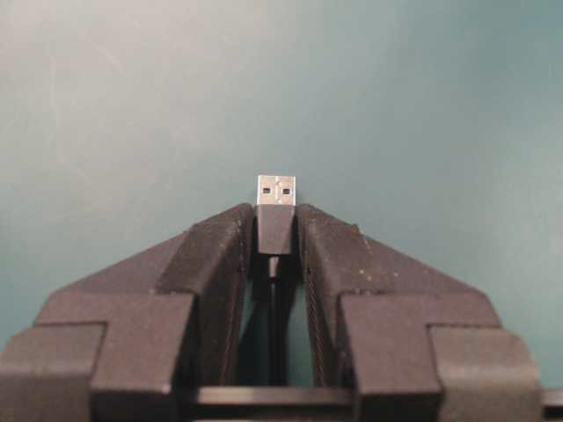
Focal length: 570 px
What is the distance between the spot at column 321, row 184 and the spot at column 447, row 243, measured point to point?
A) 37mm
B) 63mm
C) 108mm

A)

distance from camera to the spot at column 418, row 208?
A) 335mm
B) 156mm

B)

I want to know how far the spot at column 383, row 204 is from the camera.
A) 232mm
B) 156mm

B)

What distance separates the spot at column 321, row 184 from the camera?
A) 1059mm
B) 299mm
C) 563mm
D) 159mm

D)

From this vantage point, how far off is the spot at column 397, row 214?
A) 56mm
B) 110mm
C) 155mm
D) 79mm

C)

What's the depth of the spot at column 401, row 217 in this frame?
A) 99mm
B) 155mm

B)

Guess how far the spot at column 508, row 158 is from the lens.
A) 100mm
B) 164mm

B)

